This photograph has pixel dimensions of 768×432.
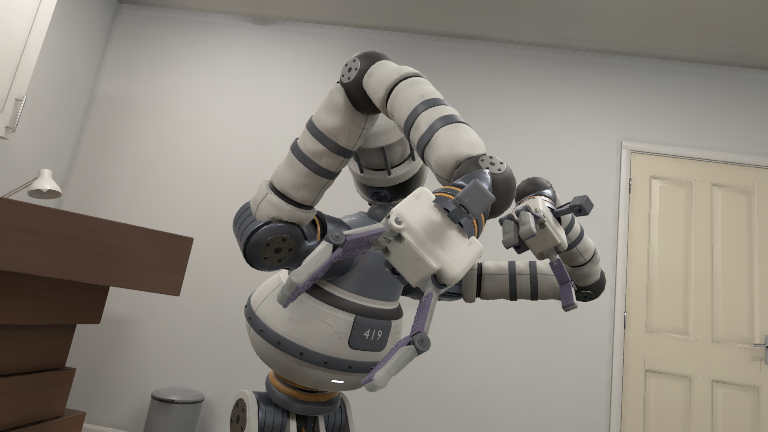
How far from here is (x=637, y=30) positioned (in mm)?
2494

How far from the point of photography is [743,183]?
252.4cm

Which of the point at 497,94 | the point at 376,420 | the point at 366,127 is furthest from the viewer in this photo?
the point at 497,94

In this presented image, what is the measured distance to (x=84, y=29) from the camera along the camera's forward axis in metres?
2.708

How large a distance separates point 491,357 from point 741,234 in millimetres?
1519

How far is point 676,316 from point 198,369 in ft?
8.369

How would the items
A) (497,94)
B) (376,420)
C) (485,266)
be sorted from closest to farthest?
(485,266) → (376,420) → (497,94)

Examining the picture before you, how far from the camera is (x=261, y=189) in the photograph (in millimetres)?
702

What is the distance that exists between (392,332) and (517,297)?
28.9 centimetres

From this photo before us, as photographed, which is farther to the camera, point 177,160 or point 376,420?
point 177,160

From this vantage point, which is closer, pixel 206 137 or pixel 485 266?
pixel 485 266

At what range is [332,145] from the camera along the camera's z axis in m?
0.654

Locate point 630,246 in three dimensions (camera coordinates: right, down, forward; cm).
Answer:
(134.2, 16.6, 247.9)

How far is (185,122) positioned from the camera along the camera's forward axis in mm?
2764

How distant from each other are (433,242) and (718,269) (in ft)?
8.889

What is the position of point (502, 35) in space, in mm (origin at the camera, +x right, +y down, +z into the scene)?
(705, -1074, 2709)

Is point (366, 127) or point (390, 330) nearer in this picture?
point (366, 127)

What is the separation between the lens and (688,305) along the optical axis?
241.0cm

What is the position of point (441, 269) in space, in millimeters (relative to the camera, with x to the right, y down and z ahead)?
(48, 45, 382)

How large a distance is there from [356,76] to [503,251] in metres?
2.044

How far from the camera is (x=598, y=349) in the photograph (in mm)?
2370

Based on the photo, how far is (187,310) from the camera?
2.516 m

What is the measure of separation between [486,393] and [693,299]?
120.4 centimetres
